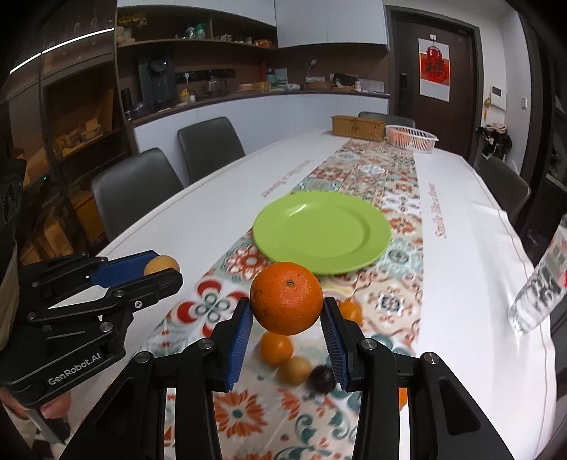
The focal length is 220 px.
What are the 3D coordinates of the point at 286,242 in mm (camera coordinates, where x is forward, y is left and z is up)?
(332, 1, 1)

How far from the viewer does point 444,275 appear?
26.0 cm

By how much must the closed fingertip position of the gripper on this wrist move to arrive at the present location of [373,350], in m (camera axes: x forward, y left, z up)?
(-0.059, -0.031, -0.004)

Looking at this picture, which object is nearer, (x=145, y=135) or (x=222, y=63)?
(x=145, y=135)

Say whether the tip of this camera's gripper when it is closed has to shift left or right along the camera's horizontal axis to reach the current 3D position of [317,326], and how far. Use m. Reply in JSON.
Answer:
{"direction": "right", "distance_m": 0.032}

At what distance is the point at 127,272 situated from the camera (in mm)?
128

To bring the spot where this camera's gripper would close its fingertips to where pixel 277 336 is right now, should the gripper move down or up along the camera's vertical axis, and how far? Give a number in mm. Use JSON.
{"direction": "down", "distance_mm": 51}

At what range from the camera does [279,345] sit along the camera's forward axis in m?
0.187

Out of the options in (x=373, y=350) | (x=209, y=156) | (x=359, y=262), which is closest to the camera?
(x=373, y=350)

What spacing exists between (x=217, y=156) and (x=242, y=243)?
91.8cm

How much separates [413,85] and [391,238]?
2.253 m

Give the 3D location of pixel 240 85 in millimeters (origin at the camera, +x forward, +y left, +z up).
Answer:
(1486, 399, 1356)

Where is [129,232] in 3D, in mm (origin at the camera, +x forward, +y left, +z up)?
(410, 365, 27)

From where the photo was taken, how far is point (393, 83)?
146.8 centimetres

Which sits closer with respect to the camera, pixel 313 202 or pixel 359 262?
pixel 359 262

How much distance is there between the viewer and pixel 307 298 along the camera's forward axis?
104 mm

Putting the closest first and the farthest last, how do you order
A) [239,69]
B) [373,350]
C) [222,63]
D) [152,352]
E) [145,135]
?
[373,350]
[152,352]
[145,135]
[222,63]
[239,69]

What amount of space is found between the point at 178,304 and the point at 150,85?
1458mm

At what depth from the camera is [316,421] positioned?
0.476 feet

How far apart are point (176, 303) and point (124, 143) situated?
1.055 metres

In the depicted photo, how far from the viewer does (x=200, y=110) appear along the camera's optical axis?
988 millimetres

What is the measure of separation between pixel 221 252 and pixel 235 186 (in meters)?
0.258

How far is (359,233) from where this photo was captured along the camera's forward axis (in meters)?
0.339

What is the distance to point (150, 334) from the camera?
8.65 inches

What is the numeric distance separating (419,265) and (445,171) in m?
0.558

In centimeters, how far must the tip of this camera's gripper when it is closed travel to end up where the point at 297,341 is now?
10.9
